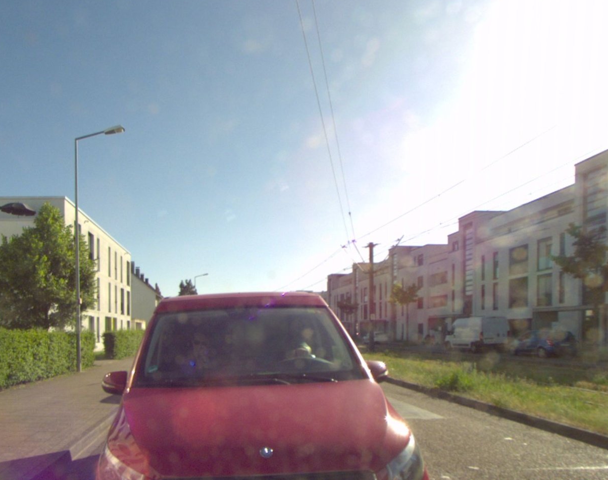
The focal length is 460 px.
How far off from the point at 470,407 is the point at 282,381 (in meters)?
6.61

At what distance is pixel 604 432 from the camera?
6.28 metres

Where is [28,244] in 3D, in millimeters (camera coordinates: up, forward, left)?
(-67, 15623, 10086)

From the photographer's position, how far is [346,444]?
7.79 feet

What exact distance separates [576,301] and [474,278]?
13.2 metres

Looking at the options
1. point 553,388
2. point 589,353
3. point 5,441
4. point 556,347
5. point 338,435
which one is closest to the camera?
point 338,435

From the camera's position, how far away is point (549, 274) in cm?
3931

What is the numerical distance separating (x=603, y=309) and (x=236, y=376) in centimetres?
3029

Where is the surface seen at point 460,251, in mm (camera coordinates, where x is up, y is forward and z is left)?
(-1722, 52346, -15683)

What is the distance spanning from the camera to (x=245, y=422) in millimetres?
2427

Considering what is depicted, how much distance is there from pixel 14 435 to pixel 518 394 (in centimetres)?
938

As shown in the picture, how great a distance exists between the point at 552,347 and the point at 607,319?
5038 mm

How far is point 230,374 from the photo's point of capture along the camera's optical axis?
18.2ft

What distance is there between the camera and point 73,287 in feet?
54.4

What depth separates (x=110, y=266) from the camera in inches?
1380

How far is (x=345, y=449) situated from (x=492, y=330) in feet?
109

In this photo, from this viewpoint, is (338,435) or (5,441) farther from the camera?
(5,441)

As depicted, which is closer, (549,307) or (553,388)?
(553,388)

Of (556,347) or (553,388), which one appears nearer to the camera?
(553,388)

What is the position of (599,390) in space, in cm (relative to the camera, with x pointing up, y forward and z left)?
(-385, 1236, -721)

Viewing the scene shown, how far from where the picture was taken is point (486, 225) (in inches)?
1967

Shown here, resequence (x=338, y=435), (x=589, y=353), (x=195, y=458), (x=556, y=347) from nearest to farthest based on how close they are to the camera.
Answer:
(x=195, y=458), (x=338, y=435), (x=556, y=347), (x=589, y=353)

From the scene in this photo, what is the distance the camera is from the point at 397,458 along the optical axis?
2.34 metres
